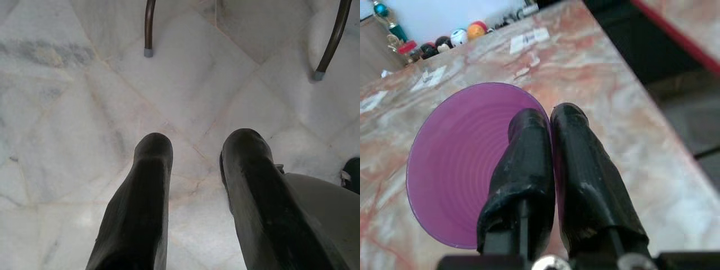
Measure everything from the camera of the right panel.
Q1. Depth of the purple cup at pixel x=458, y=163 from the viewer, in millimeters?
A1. Its depth is about 129 mm.

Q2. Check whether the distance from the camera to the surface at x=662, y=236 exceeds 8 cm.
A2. yes

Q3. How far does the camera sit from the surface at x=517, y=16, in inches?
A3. Roughly 49.6 in.

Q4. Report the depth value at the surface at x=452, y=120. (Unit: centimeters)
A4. That's 12.6 cm.

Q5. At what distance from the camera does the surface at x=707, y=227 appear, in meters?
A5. Its depth is about 0.162 m.

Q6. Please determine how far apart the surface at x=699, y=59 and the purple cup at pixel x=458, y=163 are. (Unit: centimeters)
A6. I'd say 32.1 cm.

